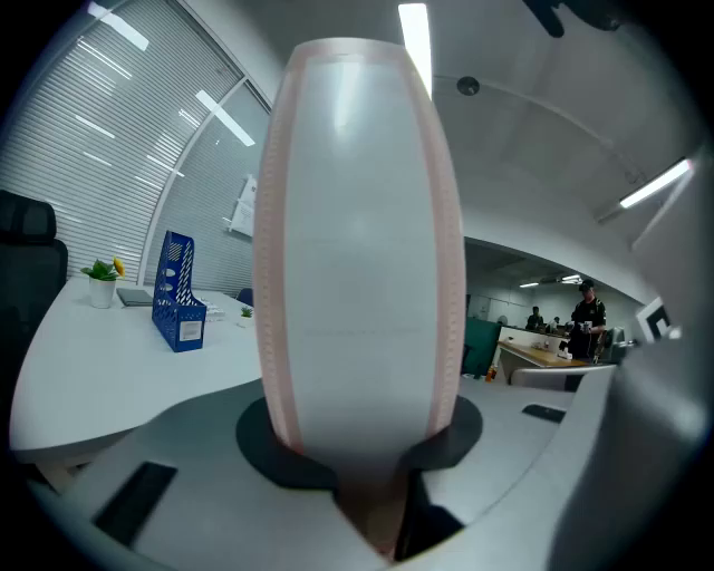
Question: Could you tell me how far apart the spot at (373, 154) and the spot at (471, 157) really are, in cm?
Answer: 407.7 centimeters

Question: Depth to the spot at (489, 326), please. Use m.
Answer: Approximately 2.173 meters.

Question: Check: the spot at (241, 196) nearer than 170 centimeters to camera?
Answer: Yes.

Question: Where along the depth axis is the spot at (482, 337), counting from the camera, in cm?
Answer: The depth is 214.4 centimeters.

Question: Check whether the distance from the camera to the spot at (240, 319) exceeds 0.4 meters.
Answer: Yes.

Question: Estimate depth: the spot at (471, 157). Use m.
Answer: Roughly 2.444 meters from the viewpoint.

